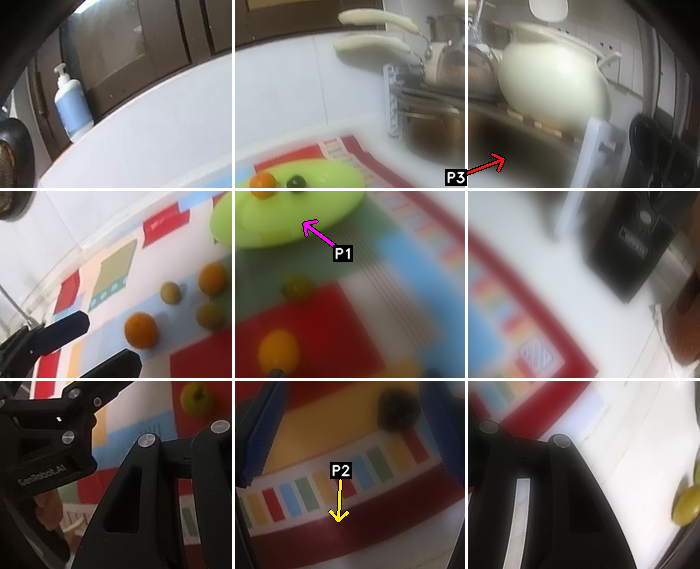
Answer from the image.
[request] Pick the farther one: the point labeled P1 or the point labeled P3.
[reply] The point labeled P3
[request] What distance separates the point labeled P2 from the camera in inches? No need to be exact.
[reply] 5 in
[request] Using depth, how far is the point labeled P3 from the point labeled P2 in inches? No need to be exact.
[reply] 23 in
